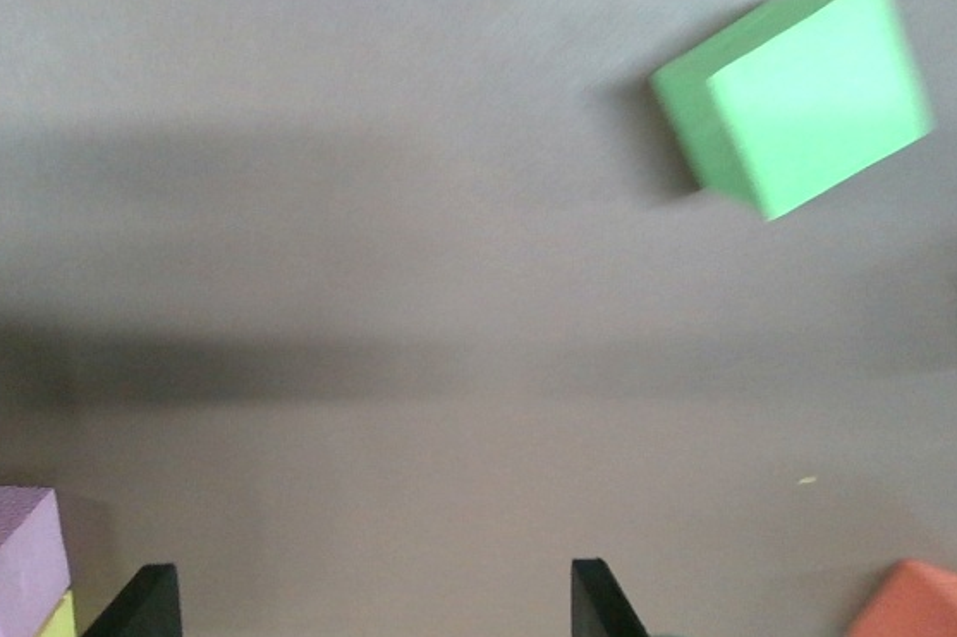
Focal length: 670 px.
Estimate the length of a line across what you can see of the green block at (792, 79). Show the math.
True size ≈ 7.5 cm
Edge pixels: (754, 11), (847, 177)
Size in pixels = √((847 - 754)² + (177 - 11)²) = 190 px
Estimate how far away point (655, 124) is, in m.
0.288
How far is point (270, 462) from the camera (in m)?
0.341
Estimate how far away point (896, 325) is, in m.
0.323
